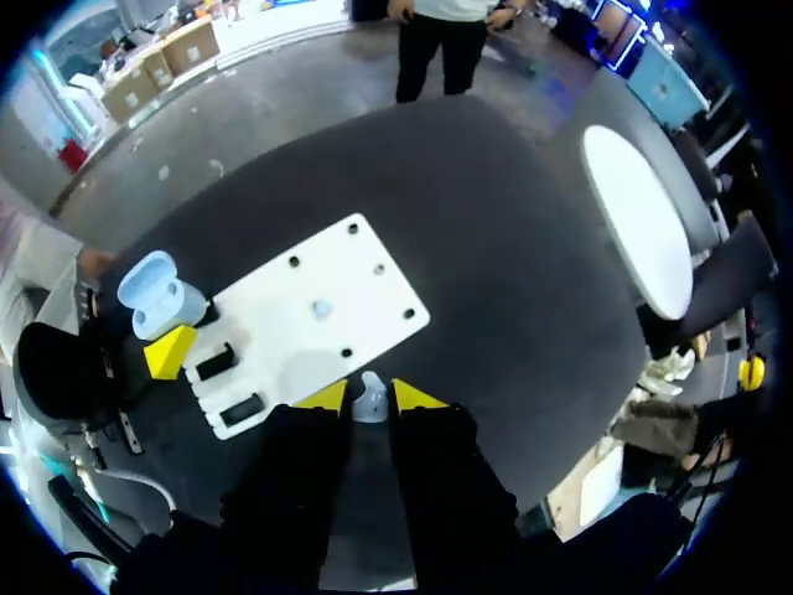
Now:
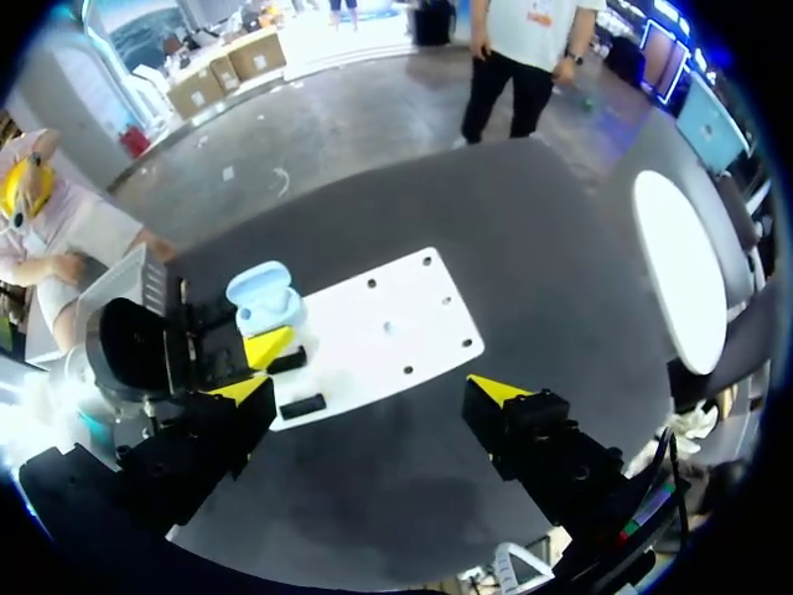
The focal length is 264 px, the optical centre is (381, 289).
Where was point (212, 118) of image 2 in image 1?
[146, 118]
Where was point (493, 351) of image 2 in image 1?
[441, 320]
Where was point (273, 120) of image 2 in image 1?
[206, 112]
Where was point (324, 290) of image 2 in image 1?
[246, 276]
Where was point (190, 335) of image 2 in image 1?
[103, 351]
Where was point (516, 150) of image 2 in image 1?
[449, 106]
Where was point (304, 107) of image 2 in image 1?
[236, 94]
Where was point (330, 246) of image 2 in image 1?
[250, 227]
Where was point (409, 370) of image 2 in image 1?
[348, 352]
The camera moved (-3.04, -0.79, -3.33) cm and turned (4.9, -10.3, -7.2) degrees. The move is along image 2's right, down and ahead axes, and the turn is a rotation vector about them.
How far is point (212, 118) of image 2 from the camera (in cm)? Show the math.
Match in image 1: (146, 118)
Lens distortion: too large to triangulate
Depth ≈ 189.9 cm
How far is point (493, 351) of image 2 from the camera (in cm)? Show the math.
Match in image 1: (441, 320)
Lens distortion: too large to triangulate
Depth ≈ 30.9 cm
